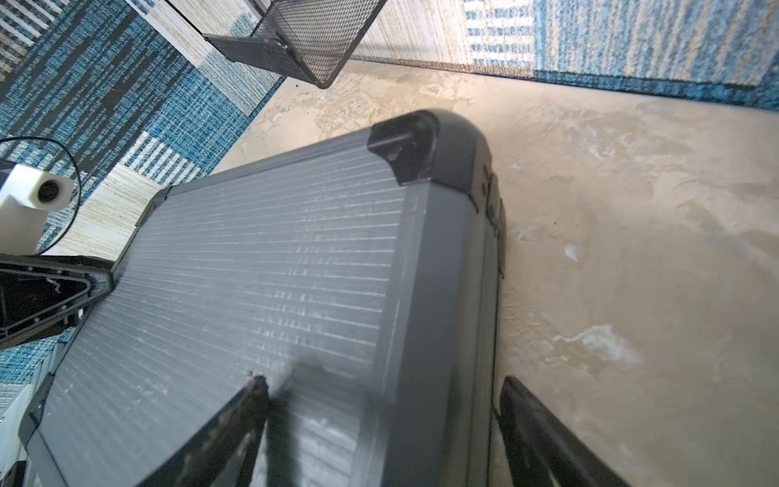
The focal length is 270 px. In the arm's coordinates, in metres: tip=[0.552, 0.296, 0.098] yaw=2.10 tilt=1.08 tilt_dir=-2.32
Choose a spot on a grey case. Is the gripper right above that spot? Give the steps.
Grey case: pixel (312, 268)
Going straight down, the gripper lands at: (386, 397)
Offset right in the picture ≈ -0.032 m
Offset up in the picture ≈ 0.049 m
Picture right, in the arm's axes = (cos(yaw), sin(yaw)) = (cos(2.10), sin(2.10)) = (-0.505, 0.863)
Picture up, in the arm's axes = (-sin(yaw), cos(yaw)) = (-0.863, -0.505)
Move = offset right × picture right + offset up × picture up = -0.032 × (-0.505, 0.863) + 0.049 × (-0.863, -0.505) = (-0.026, -0.052) m
New position = tip + move = (0.552, 0.296) + (-0.026, -0.052) = (0.526, 0.244) m
Distance to move = √((-0.026)² + (-0.052)²) = 0.058 m
Lined up (within 0.02 m)? 0.058 ≥ 0.02, so no
